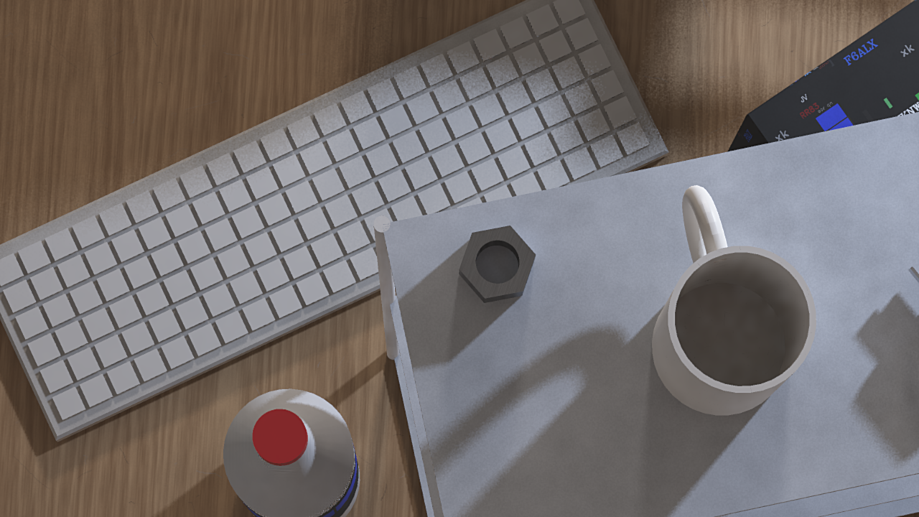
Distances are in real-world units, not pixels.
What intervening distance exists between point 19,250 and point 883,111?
56.7cm

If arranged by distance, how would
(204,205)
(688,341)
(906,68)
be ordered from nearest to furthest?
(688,341) → (906,68) → (204,205)

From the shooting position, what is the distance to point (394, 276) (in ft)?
5.112

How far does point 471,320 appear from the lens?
155.5 cm

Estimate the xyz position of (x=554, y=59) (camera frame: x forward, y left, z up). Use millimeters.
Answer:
(2108, -61, 129)

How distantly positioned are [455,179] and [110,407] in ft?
0.868

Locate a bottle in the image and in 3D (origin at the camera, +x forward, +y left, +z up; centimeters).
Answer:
(291,457), at (178.5, 9.2, -10.9)

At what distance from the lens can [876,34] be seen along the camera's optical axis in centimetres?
191.0

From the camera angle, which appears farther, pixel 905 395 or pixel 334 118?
pixel 334 118

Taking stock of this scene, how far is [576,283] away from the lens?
155.8 centimetres

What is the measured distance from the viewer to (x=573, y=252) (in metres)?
1.561

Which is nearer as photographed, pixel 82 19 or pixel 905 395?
pixel 905 395

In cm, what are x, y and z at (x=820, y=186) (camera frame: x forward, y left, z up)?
(156.6, -17.4, 3.5)

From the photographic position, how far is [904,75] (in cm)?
190.7

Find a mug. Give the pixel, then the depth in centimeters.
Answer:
[730, 319], 155.3 centimeters

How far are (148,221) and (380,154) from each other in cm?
15.5

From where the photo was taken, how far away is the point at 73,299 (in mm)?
2082

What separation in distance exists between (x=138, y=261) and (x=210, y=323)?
0.061 meters

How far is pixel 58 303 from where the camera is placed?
2.082 meters
